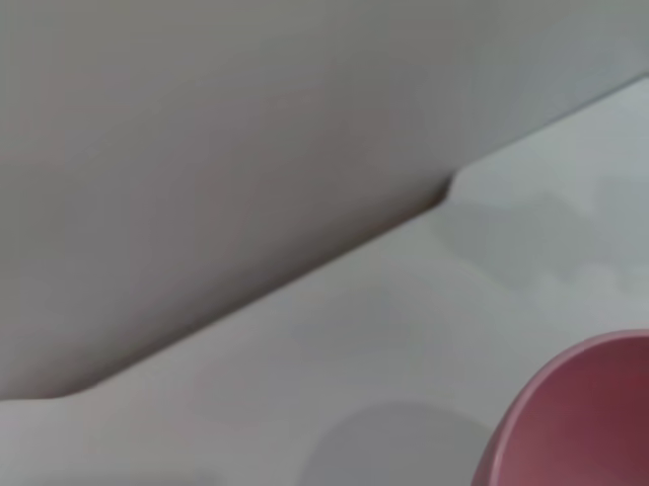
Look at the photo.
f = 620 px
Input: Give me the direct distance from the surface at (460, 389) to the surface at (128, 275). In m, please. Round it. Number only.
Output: 0.21
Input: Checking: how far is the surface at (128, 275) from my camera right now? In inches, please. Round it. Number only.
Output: 14
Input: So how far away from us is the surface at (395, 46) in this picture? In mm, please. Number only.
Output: 376
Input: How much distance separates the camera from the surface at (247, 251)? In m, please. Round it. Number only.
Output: 0.42
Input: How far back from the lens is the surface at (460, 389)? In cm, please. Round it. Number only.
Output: 39
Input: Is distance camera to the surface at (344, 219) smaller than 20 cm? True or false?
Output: False
